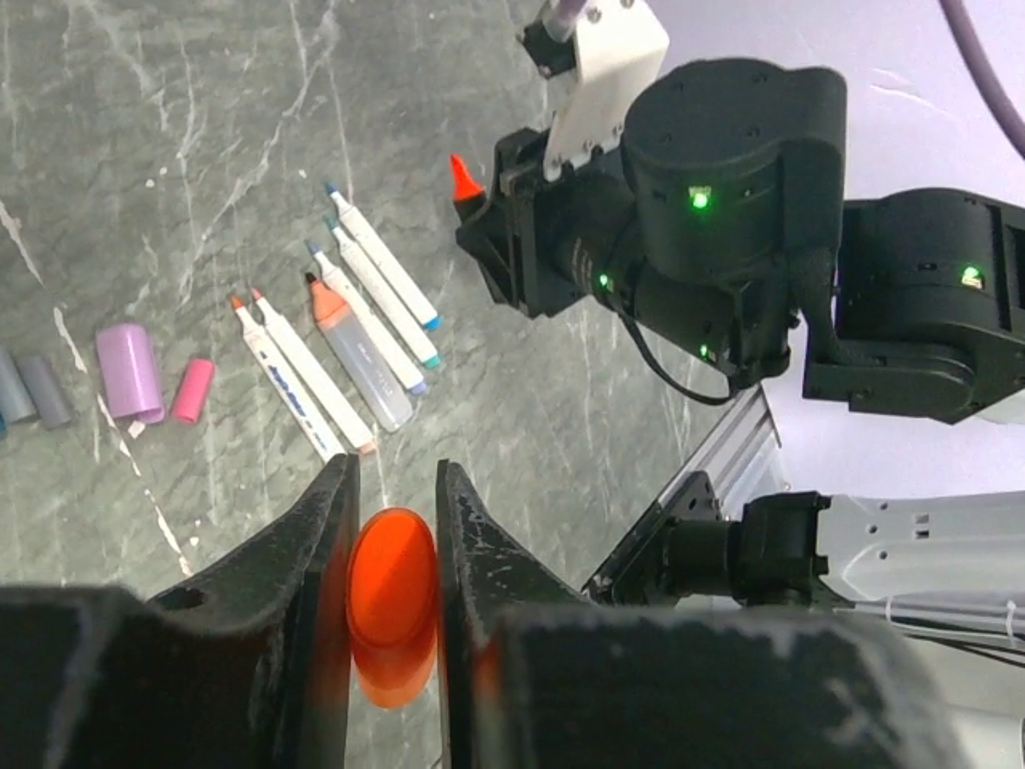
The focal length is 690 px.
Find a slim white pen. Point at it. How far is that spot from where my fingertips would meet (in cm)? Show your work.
Where the fingertips would meet: at (404, 470), depth ≈ 14.9 cm
Slim white pen: at (351, 217), depth ≈ 41.5 cm
Ahead = object depth − fingertip depth = 41.5 − 14.9 = 26.6 cm
Right of the fingertips ≈ -4.2 cm
Down from the fingertips ≈ -12.1 cm
Total distance = √(ahead² + right² + down²) = √(26.6² + (-4.2)² + (-12.1)²) = 29.5 cm
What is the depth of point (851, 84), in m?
0.62
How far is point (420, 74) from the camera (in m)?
0.48
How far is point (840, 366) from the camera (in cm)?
25.7
